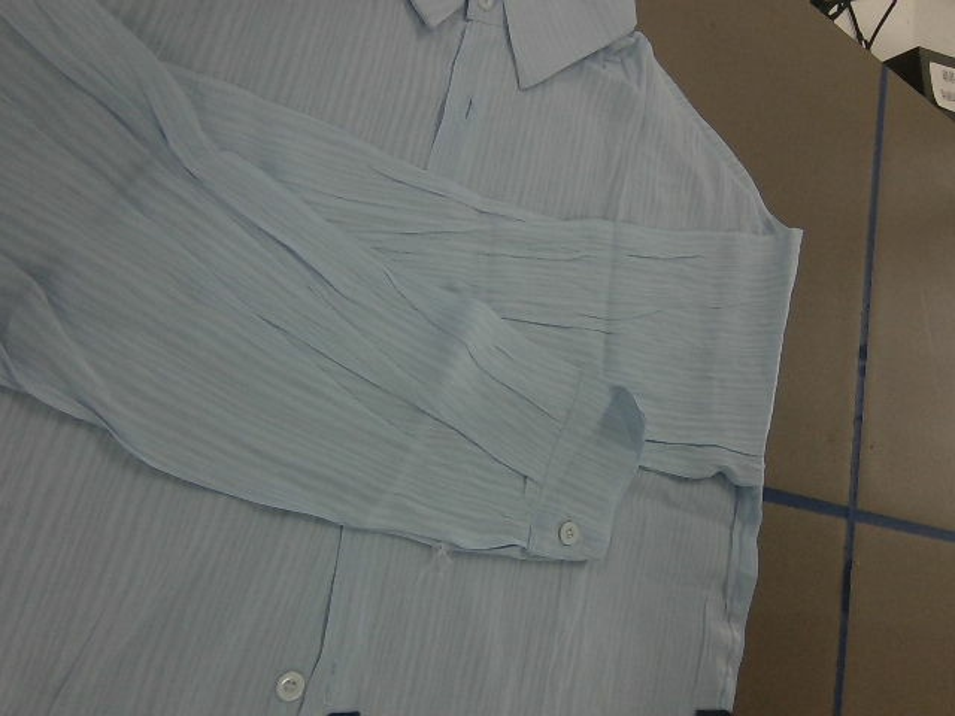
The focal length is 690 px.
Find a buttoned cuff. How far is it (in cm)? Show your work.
Position in the image: (594, 458)
Endpoints: (552, 558), (615, 387)
Apparent span = √((615 − 552)² + (558 − 387)²) = 182 px
Physical span ≈ 10.5 cm
Depth = focal length × physical span ÷ apparent span = 690 × 10.5 ÷ 182 = 39.8 cm
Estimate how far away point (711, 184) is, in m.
0.48
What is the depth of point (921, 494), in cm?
60.0
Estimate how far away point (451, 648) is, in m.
0.35
